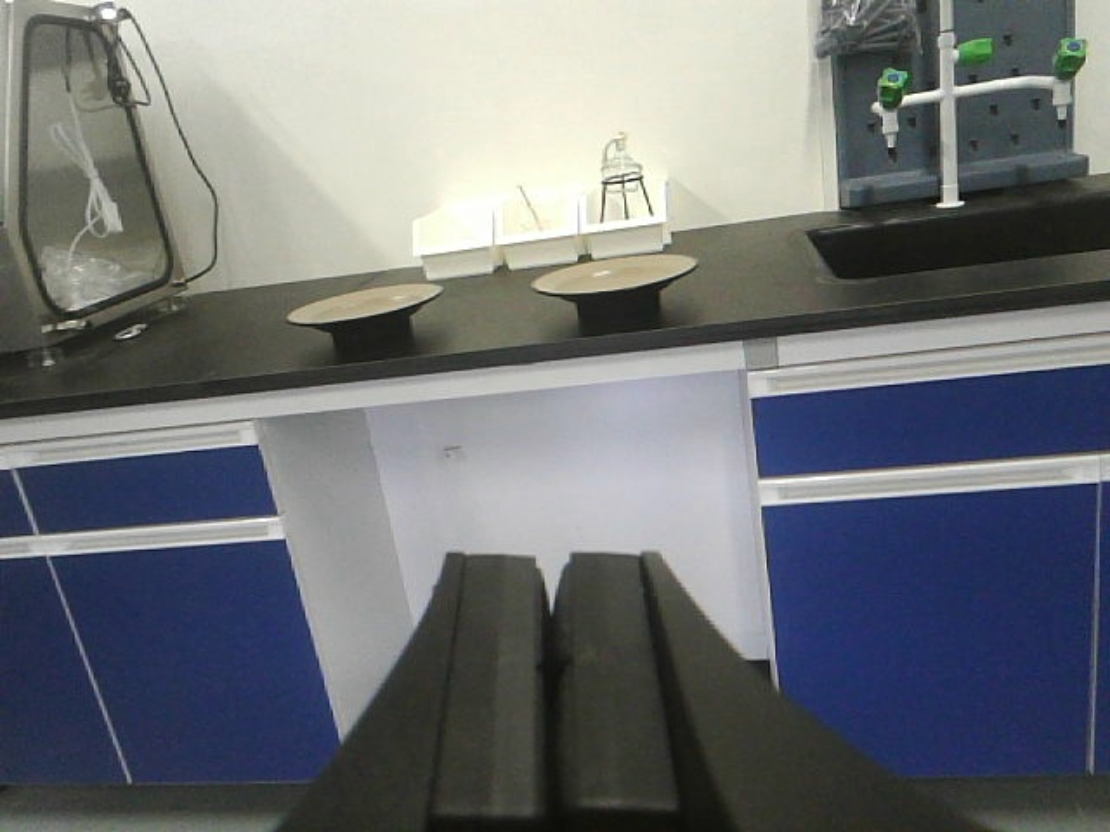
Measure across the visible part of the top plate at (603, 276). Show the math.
Actual size ~ 21.8 cm
Endpoints: (533, 286), (696, 264)
Apparent size = sqrt((696 - 533)**2 + (286 - 264)**2) = 164 px
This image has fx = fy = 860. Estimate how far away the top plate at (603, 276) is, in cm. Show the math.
Distance = focal length * actual size / apparent size = 860 * 21.8 / 164 = 114.3 cm
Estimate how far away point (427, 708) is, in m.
0.081
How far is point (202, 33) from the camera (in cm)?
177.1
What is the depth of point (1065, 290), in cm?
95.4
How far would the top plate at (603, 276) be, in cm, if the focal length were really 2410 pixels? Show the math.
Distance = focal length * actual size / apparent size = 2410 * 21.8 / 164 = 320.4 cm
